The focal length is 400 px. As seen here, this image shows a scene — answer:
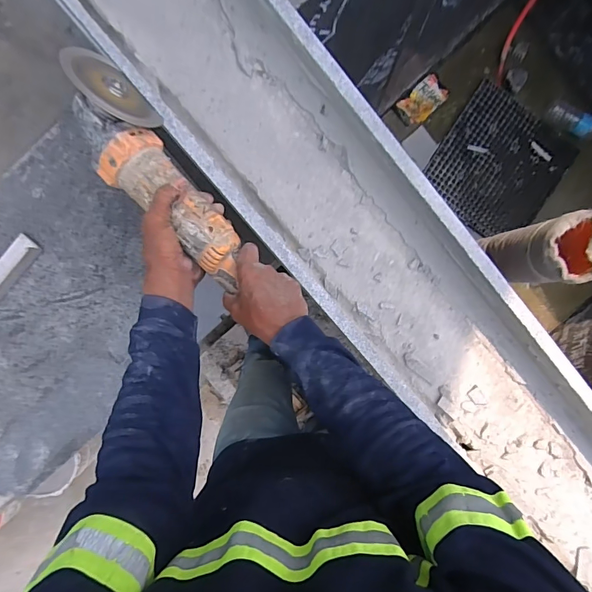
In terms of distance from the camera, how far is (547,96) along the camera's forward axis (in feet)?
5.308

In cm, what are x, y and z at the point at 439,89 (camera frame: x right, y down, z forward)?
(55.2, -75.9, 159.0)

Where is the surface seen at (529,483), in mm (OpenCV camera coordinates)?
(368, 297, 563)

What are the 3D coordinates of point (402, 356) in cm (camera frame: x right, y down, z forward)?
(16.2, 9.6, 58.0)

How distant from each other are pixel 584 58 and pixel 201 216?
5.317ft

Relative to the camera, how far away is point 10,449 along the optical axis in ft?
2.877

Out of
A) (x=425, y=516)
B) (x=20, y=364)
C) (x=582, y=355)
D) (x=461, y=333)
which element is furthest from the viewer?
(x=582, y=355)

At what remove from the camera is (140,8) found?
0.592m

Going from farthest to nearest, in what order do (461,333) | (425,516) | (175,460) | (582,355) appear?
1. (582,355)
2. (461,333)
3. (175,460)
4. (425,516)

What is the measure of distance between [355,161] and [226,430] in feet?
1.525

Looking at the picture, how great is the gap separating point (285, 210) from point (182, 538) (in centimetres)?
42.8

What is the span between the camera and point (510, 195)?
1573 millimetres

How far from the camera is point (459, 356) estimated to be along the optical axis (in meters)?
0.573

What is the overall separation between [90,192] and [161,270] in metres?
0.478

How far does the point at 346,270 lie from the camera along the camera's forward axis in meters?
0.586

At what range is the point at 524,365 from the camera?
0.565m

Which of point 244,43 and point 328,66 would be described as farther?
point 244,43

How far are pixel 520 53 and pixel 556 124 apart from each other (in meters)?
0.287

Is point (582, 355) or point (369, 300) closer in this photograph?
point (369, 300)

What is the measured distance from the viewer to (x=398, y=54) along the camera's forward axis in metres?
1.204

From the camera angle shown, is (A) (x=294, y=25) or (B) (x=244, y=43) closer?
(A) (x=294, y=25)

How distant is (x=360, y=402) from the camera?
1.315 feet

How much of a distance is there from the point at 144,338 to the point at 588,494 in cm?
69.2
